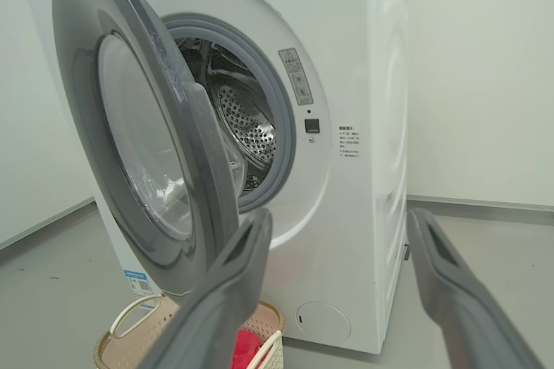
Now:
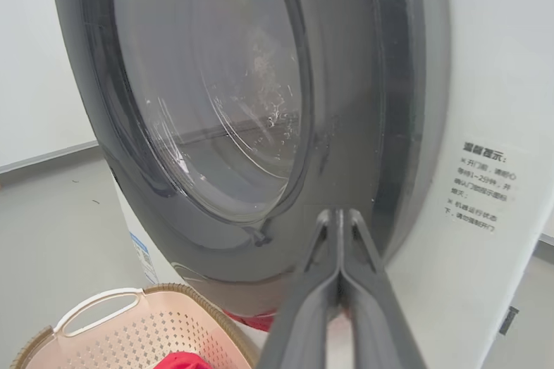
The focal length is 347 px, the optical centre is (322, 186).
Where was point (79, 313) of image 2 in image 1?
[122, 318]
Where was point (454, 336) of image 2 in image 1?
[357, 203]
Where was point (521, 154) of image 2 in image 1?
[353, 121]
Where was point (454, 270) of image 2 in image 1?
[347, 173]
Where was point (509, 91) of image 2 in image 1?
[343, 102]
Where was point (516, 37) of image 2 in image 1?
[339, 85]
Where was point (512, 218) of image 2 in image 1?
[358, 144]
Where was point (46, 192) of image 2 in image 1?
out of view
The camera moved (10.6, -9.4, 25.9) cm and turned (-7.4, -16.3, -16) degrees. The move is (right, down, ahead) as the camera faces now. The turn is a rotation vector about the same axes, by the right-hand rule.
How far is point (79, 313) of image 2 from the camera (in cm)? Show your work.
In image 1: (122, 318)
Lens distortion: small
Corrected for the turn = (122, 318) rotated by (7.4, 16.3, 16) degrees = (223, 219)
Shift in x = 223 − 79 = 144 px
Pixels from centre = 223 − 322 = -99 px
Depth = (focal length × move right − pixels from centre × move ahead) / shift = (347 × 10.6 − (-99) × 25.9) / 144 = (3678.2 − (-2564.1)) / 144 = 6242.3 / 144 = 43.3 cm
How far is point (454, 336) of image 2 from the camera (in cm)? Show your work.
In image 1: (357, 203)
Lens distortion: small
Corrected for the turn = (357, 203) rotated by (7.4, 16.3, 16) degrees = (461, 182)
Shift in y = 182 − 336 = -154 px
Pixels from centre = 182 − 186 = -4 px
Depth = (focal length × move down − pixels from centre × move ahead) / shift = (347 × (-9.4) − (-4) × 25.9) / (-154) = (-3261.8 − (-103.6)) / (-154) = -3158.2 / (-154) = 20.5 cm
